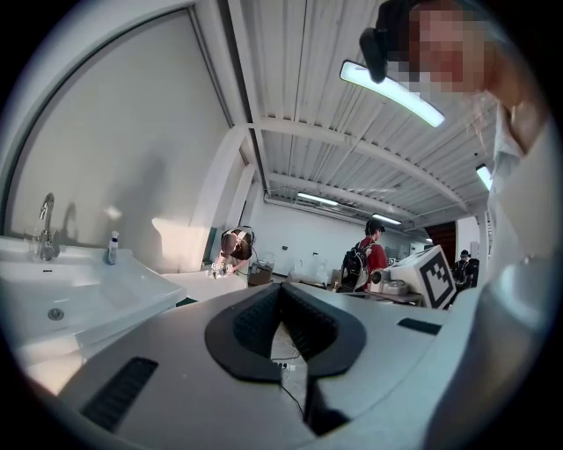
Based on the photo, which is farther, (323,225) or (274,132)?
(323,225)

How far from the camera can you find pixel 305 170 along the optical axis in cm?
279.7

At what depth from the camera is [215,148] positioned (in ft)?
4.628

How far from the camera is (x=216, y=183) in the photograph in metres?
1.449

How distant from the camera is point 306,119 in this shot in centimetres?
156.3

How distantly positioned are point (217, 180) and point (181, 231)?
70.4cm

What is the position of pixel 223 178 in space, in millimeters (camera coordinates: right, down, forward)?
(-694, -533, 1527)

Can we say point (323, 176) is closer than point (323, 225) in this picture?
Yes

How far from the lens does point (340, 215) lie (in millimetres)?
3987

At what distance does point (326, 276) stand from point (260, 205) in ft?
9.675

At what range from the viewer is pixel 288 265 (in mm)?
3940

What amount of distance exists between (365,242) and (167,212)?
1876 mm

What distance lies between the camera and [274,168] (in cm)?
300.7

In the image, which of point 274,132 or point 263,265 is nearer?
point 274,132

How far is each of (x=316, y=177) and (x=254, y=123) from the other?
186.2cm

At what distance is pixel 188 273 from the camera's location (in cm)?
117.2

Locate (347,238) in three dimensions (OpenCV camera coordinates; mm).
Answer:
(2196, 545, 4021)
